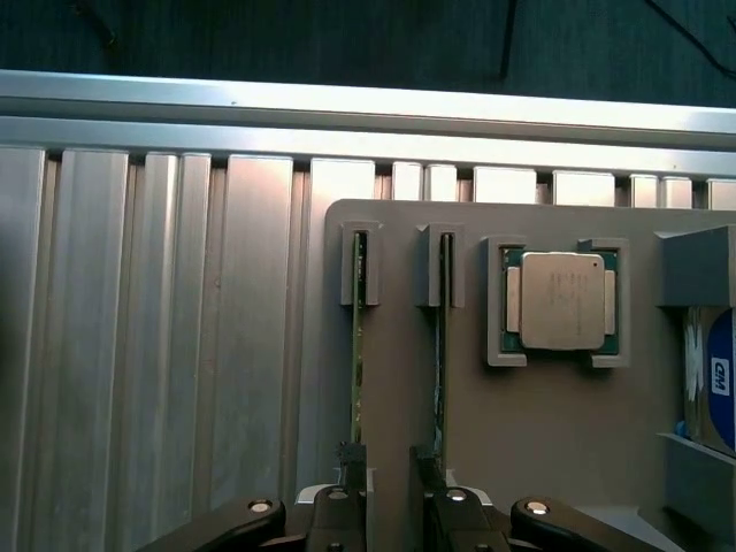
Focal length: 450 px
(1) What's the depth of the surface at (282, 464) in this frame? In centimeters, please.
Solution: 21.2 centimeters
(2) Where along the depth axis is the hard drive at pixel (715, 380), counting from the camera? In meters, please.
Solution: 0.189 meters
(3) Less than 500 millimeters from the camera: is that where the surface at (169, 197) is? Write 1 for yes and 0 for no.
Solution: 1
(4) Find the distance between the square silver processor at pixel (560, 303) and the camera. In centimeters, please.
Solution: 19.8 centimeters
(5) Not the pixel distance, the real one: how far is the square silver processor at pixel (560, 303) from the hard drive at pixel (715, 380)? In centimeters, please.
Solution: 7.0 centimeters
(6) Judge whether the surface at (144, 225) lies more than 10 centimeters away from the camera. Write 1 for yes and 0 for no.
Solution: 1
